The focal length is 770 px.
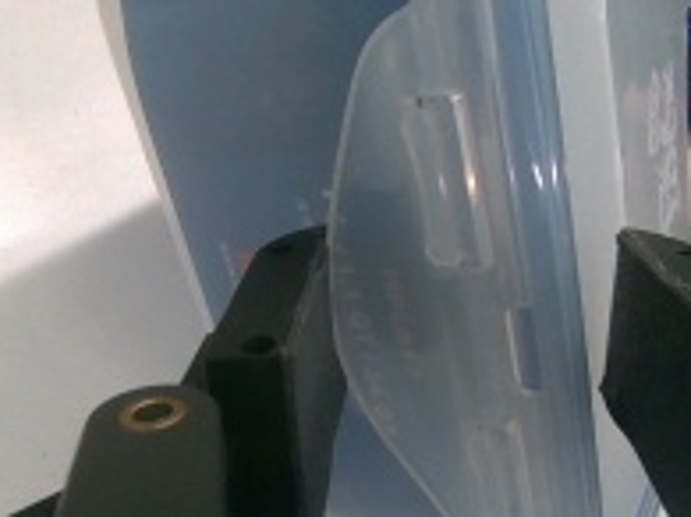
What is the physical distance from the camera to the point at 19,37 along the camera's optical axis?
18.8 centimetres

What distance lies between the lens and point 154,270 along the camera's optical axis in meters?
0.171

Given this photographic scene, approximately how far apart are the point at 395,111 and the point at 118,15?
46mm

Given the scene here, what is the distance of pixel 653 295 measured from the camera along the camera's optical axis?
9.4cm

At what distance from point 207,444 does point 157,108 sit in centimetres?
6.8

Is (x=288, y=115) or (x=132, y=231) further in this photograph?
(x=132, y=231)

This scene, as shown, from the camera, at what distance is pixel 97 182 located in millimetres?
176

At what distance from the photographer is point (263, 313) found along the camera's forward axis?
0.296 ft

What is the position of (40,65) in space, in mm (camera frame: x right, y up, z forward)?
(-69, 44, 186)

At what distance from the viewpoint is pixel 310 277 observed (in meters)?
0.099

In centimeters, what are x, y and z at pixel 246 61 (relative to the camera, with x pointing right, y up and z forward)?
(-1.4, 2.8, 11.3)

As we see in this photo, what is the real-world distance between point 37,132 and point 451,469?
11.6 centimetres

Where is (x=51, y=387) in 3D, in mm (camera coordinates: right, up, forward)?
(-53, -24, 144)

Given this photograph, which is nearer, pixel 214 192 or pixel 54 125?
pixel 214 192

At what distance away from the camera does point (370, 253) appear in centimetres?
11.1

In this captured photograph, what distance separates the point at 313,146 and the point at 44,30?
108 mm

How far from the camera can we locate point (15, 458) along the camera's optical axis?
13.4 centimetres

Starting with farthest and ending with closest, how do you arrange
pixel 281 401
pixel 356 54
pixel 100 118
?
pixel 100 118 → pixel 356 54 → pixel 281 401

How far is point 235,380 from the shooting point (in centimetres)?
8.2

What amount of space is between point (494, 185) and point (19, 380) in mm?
94

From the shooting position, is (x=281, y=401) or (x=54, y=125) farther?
(x=54, y=125)

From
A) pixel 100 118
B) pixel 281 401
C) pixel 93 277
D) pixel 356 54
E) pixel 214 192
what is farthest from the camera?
pixel 100 118
